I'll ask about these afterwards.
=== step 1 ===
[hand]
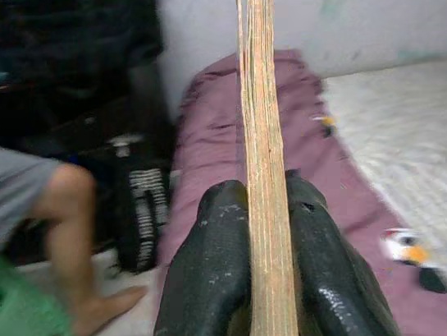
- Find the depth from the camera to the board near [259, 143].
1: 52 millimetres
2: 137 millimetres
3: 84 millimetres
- 3
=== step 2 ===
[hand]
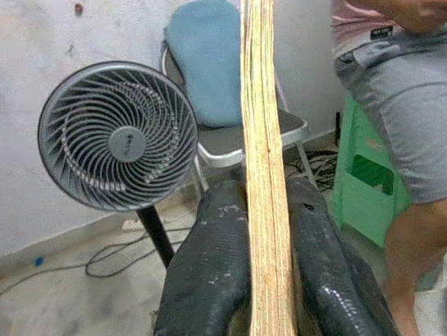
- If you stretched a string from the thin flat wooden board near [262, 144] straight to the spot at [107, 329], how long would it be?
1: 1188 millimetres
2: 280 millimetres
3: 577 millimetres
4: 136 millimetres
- 1
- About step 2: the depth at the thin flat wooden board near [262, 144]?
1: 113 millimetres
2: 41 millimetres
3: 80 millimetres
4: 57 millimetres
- 3
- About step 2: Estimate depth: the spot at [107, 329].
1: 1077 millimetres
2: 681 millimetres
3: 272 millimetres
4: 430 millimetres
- 1
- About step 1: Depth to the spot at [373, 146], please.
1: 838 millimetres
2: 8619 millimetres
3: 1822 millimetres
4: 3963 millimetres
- 1
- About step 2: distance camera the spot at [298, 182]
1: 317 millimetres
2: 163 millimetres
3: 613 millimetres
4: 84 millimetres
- 4
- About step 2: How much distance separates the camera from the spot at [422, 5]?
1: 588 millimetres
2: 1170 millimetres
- 1
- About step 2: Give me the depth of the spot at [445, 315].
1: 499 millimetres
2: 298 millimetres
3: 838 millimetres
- 3
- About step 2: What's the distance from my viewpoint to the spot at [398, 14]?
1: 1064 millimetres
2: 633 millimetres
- 2
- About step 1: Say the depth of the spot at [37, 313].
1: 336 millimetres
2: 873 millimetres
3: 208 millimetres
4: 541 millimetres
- 2
